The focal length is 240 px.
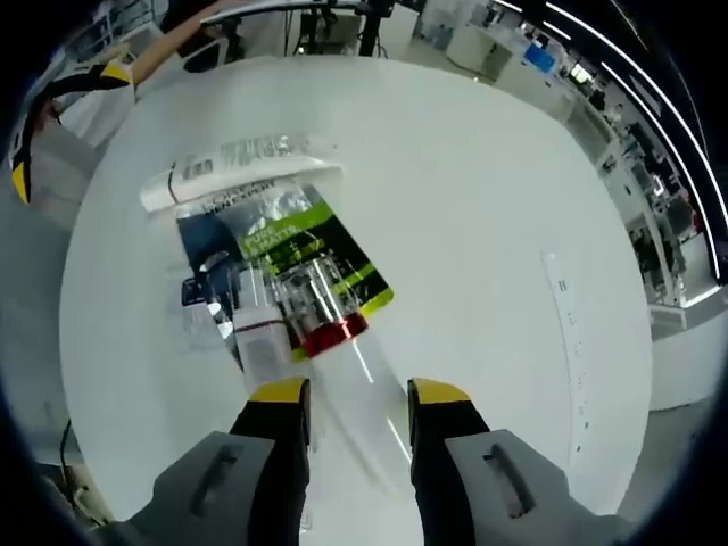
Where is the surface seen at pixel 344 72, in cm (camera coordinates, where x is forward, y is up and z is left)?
(28.1, 31.9, 2.5)

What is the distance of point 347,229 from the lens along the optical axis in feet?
0.607

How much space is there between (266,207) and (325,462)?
19.3 centimetres

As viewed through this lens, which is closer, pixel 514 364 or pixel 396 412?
pixel 396 412

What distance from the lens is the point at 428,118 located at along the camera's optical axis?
263mm

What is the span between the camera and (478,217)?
0.216 metres

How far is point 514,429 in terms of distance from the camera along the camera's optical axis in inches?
5.99

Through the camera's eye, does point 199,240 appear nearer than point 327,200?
Yes

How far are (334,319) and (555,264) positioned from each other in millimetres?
271

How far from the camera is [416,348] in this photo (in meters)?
0.164

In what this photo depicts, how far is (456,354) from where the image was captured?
16.7cm

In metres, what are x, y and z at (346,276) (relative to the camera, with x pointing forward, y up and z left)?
(0.168, -0.002, 0.010)

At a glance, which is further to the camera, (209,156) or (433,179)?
(433,179)

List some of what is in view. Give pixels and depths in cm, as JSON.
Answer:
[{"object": "green sachet", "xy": [298, 247], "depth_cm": 16.7}, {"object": "dark blue sachet", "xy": [207, 245], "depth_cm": 15.3}, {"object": "white tube", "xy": [233, 182], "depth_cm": 16.7}, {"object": "red-capped bottle", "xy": [323, 309], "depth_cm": 13.1}, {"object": "small pale box", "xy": [264, 341], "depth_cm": 12.1}]

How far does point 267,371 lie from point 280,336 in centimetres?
2.1

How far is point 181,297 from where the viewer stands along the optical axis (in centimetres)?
14.3

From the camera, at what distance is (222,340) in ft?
0.460

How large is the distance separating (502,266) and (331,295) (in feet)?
0.546
